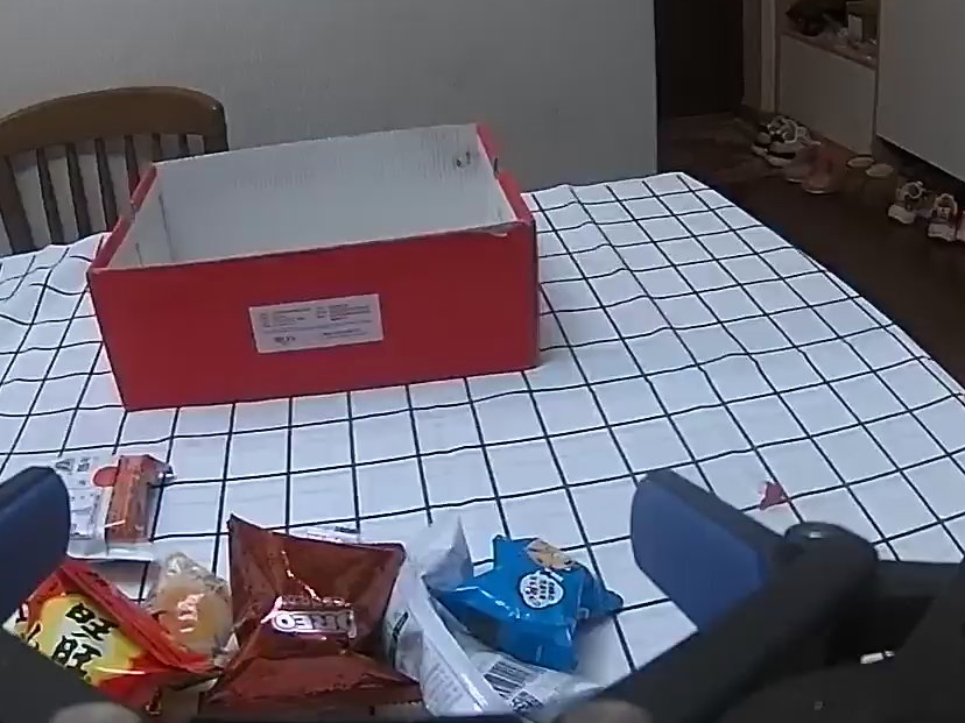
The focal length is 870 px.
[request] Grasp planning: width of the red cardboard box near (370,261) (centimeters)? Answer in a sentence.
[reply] The real-world width of the red cardboard box near (370,261) is close to 27.3 cm.
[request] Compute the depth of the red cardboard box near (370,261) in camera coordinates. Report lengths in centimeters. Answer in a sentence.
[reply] The camera sees the red cardboard box near (370,261) at a depth of 51.1 cm.
